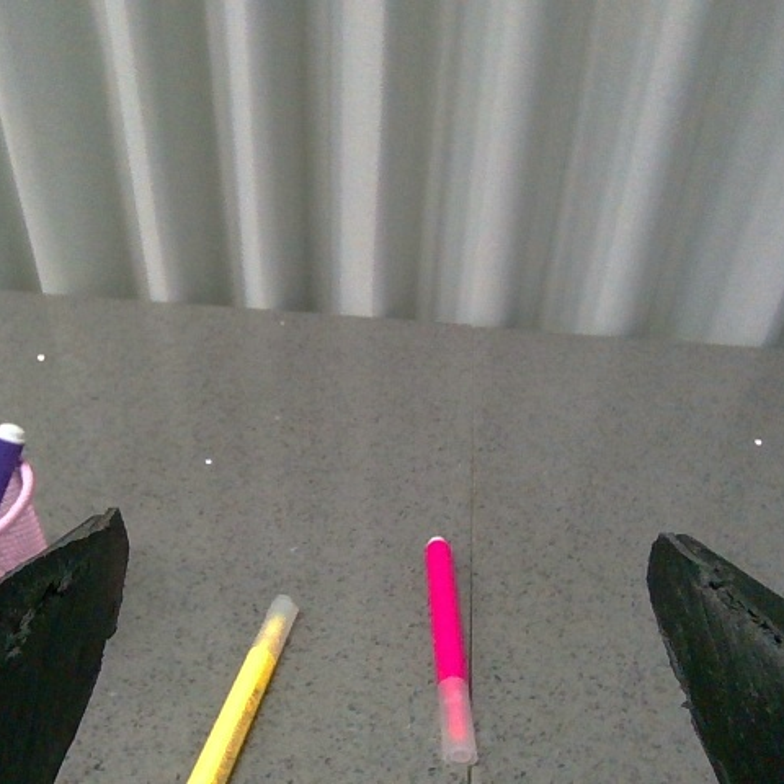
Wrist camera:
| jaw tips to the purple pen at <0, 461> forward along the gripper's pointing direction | 17 cm |
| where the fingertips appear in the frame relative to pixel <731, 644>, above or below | above |
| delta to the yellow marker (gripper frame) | 6 cm left; 21 cm down; 10 cm forward |
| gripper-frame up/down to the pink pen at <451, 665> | 21 cm down |
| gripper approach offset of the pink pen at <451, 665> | 14 cm |
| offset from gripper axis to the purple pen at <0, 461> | 16 cm left; 10 cm down |
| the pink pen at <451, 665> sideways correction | 5 cm right |
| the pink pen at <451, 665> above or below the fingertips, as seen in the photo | below |
